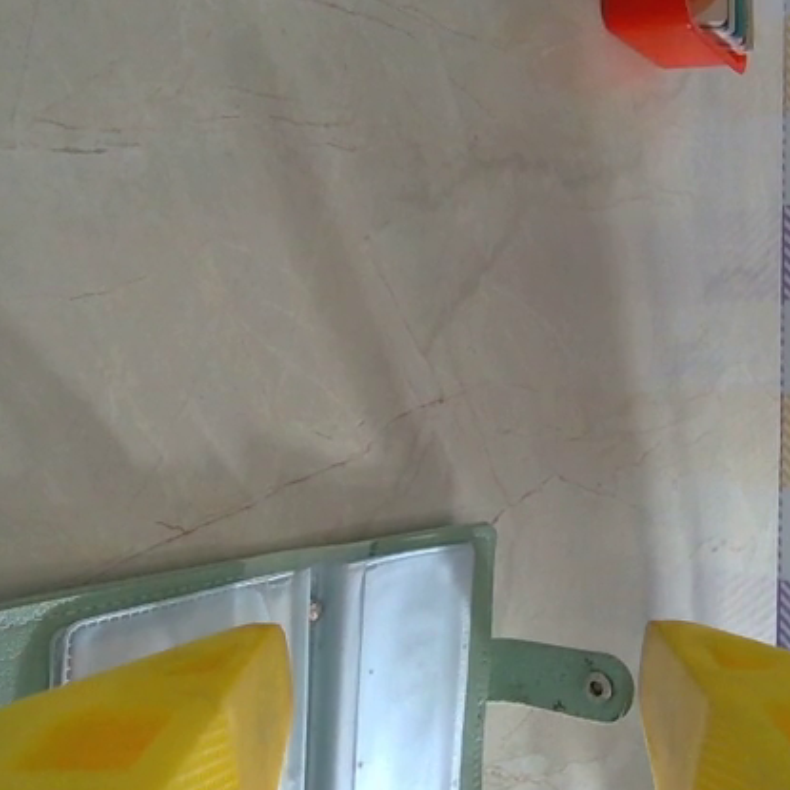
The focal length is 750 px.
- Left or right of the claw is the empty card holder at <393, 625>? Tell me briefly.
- Left!
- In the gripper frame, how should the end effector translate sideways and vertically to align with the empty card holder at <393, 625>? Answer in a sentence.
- Move the gripper 18 millimetres to the left and 78 millimetres down.
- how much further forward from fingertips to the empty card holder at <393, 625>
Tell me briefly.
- About 86 millimetres, forward only.
